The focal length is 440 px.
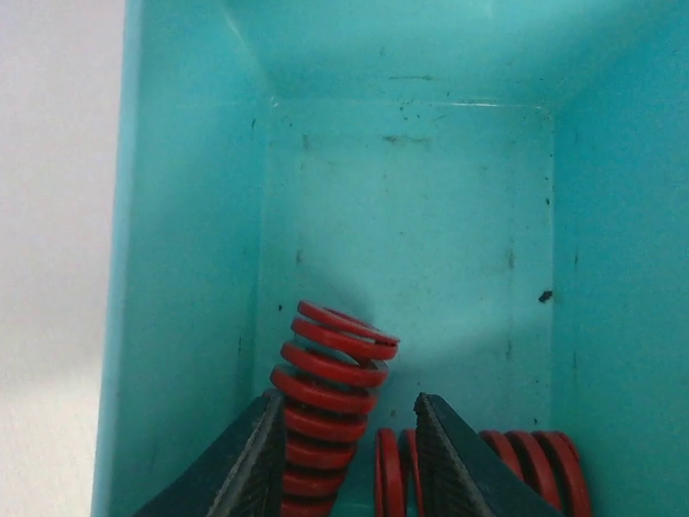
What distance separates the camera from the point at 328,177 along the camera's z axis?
0.128 meters

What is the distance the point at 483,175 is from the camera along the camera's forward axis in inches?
4.93

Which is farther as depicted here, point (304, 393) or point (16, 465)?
point (16, 465)

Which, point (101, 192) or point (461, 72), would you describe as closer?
point (461, 72)

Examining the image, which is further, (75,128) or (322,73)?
(75,128)

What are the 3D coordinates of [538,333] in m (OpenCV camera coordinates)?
(0.053, 0.021, 0.120)

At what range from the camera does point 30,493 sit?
0.138 meters

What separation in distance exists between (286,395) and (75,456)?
8.4 cm

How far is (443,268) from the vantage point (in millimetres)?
123

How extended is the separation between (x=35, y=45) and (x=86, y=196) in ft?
0.177

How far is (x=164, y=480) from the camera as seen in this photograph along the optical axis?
0.083m

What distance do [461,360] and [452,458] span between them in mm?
59

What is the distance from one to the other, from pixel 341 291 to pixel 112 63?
0.107 metres

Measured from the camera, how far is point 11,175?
144mm

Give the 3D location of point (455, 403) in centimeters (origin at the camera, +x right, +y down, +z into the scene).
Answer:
(3.1, 4.0, 12.1)

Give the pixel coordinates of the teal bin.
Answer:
[188, 216]

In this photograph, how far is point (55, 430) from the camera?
0.455 ft

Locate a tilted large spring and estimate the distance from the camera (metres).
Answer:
(334, 368), 0.102 metres

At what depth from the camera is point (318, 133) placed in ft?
0.423
